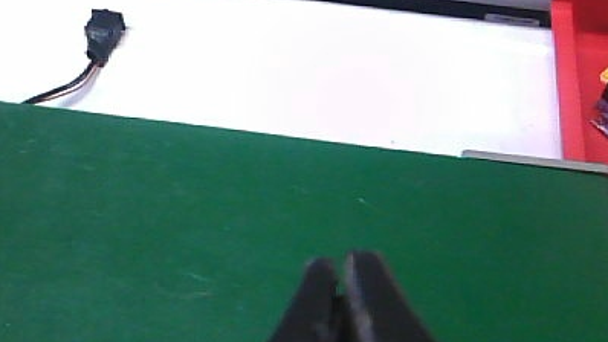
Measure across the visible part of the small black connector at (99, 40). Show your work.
Physical size: about 3.6 cm
Edges: (91, 59), (112, 11)
Size in the image = sqrt((112 - 91)^2 + (59 - 11)^2) = 52 px
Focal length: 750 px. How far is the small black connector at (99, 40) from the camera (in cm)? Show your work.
Distance = focal length * physical size / size in the image = 750 * 3.6 / 52 = 51.9 cm
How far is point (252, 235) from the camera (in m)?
0.337
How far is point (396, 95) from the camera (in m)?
0.485
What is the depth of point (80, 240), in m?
0.332
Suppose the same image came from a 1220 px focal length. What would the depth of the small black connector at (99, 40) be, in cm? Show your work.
Distance = focal length * physical size / size in the image = 1220 * 3.6 / 52 = 84.5 cm
